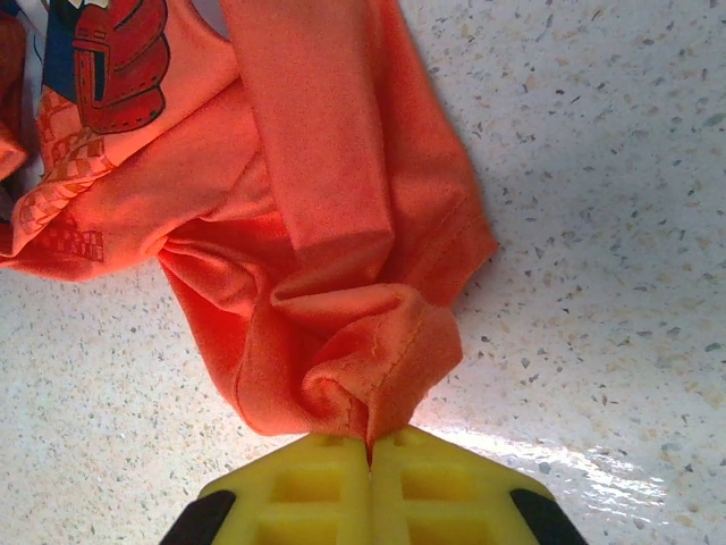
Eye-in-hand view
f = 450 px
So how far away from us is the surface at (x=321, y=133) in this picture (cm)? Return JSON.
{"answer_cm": 14.1}
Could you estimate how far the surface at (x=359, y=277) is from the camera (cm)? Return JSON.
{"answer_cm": 13.8}
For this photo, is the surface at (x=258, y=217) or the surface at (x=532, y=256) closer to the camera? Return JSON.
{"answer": "surface at (x=532, y=256)"}
